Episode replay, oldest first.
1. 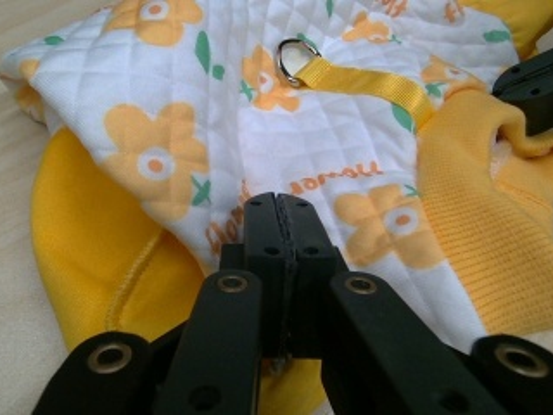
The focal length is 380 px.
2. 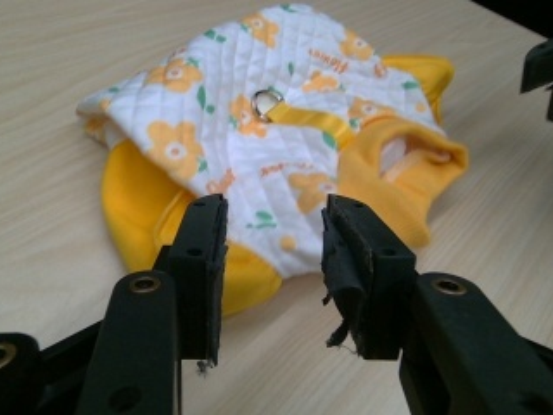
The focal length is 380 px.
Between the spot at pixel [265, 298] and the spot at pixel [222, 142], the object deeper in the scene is the spot at pixel [222, 142].
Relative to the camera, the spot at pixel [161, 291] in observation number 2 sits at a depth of 6.6 centimeters.
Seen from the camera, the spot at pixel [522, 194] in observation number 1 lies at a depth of 12.2 centimeters.
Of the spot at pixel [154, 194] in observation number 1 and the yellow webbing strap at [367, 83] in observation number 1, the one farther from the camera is the yellow webbing strap at [367, 83] in observation number 1.
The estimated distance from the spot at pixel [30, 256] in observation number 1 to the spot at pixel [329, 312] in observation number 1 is 8.5 centimeters.
